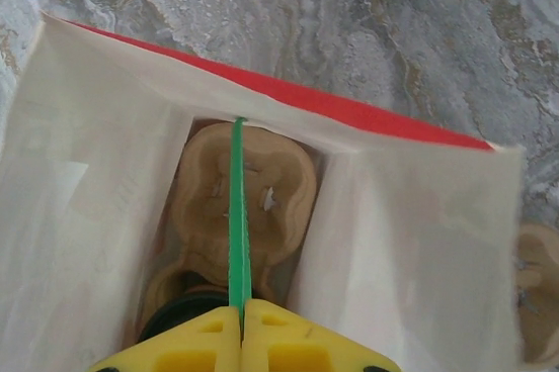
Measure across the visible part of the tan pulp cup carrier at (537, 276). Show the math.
Real size ≈ 11.4 cm
Endpoints: (537, 224), (537, 369)
Size in the image = 369 − 224 = 145 px
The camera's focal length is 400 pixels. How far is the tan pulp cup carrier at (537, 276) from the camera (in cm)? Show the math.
Depth = focal length × real size / size in the image = 400 × 11.4 / 145 = 31.4 cm
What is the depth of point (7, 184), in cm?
9.8
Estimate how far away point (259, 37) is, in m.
0.342
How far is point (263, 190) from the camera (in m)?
0.343
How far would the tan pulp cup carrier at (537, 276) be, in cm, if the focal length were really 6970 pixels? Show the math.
Depth = focal length × real size / size in the image = 6970 × 11.4 / 145 = 548.0 cm
